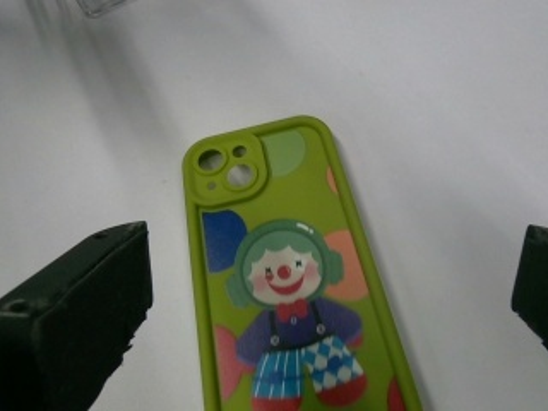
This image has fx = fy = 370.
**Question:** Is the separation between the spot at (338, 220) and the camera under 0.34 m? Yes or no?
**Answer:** Yes.

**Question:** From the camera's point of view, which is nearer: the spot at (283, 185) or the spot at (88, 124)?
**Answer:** The spot at (283, 185).

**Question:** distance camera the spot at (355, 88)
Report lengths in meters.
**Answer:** 0.205 m.

